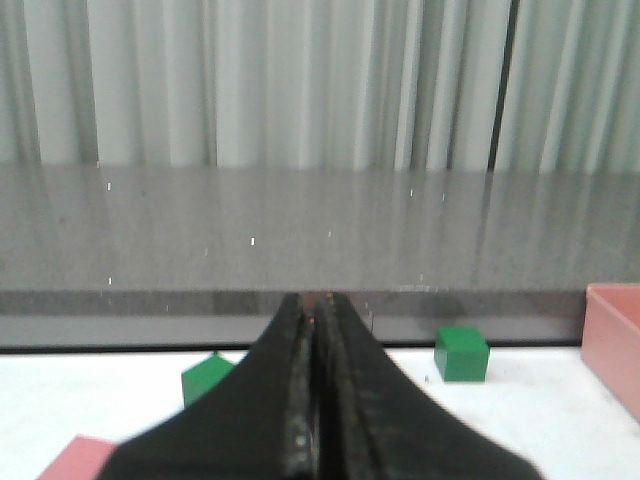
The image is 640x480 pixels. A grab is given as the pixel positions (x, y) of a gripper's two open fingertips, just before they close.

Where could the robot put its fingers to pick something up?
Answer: [[427, 363], [497, 363]]

